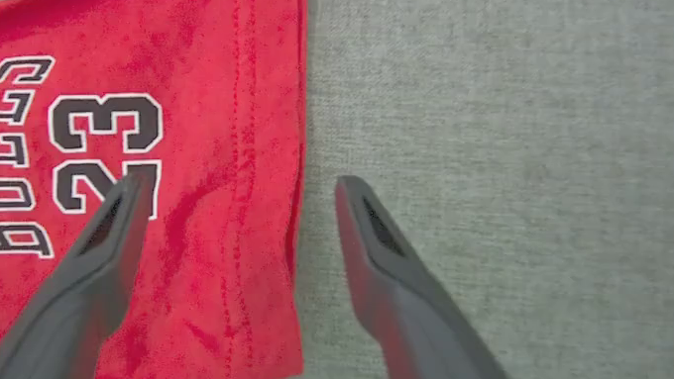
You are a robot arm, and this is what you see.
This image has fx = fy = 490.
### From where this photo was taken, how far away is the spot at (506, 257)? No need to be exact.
I'd estimate 14 centimeters.

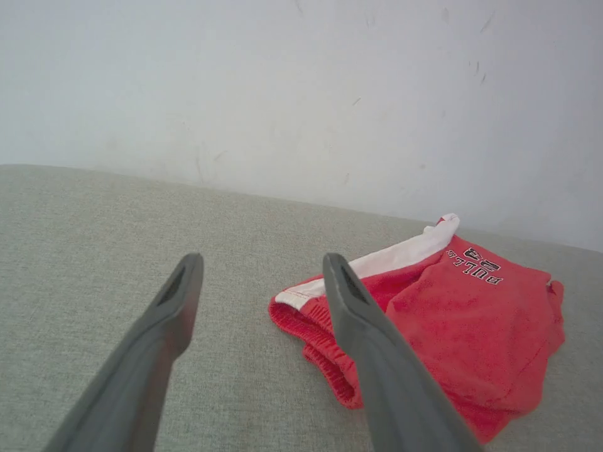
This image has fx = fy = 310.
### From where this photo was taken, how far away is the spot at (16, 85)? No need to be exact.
I'd estimate 43 centimeters.

